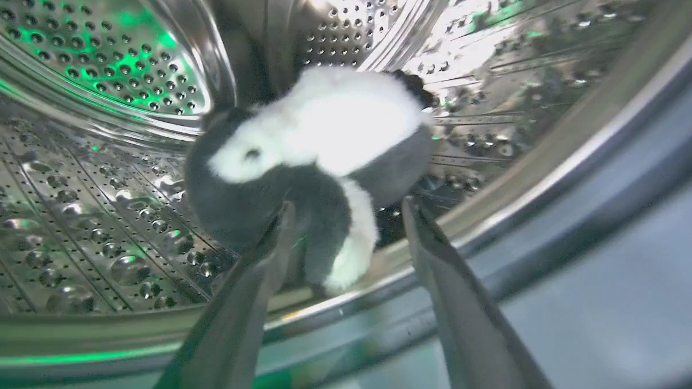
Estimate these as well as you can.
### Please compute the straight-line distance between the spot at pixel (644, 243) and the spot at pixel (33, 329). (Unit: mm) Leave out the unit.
218

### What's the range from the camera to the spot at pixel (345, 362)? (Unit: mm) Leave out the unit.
124

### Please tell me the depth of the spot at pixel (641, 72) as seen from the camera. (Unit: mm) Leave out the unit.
113

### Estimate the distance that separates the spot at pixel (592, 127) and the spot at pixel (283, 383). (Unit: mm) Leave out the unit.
177

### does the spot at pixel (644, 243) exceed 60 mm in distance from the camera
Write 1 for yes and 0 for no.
1

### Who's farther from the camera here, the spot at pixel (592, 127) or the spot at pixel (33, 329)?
spot at pixel (592, 127)

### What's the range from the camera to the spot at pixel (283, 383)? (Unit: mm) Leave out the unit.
117

